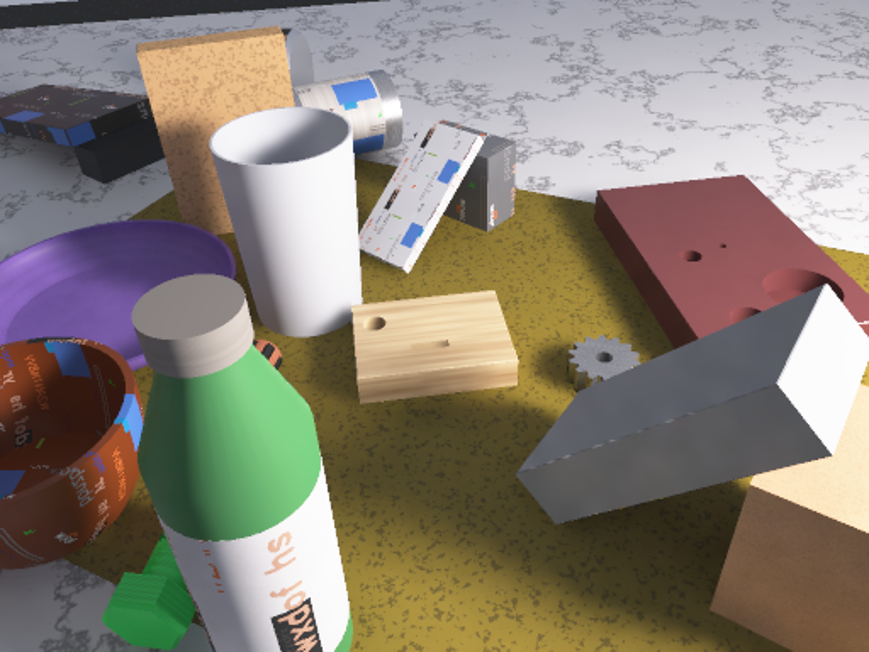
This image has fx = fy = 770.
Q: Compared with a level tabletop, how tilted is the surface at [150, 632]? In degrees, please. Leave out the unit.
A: 90
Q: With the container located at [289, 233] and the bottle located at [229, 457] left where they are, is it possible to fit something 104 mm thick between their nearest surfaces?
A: yes
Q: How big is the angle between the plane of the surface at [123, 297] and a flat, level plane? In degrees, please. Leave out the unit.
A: 0
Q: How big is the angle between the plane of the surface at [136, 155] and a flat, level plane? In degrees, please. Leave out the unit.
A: 90
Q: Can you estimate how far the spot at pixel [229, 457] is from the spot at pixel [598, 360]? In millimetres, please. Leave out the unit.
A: 255
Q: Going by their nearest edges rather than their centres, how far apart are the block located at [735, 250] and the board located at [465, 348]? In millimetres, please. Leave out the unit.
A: 95
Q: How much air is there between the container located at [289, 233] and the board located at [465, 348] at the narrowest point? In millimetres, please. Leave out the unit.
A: 7
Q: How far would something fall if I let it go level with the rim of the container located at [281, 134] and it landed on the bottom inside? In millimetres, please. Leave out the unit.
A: 109
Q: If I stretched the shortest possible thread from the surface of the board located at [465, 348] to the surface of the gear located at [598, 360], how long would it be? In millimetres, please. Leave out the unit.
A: 28
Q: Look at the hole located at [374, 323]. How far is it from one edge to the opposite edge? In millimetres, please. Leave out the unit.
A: 13
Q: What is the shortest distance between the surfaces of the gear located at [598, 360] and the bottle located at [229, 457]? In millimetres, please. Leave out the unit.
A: 168
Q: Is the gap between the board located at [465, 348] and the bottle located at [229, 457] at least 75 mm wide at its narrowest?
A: yes
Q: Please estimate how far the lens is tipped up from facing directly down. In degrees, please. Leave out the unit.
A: 52
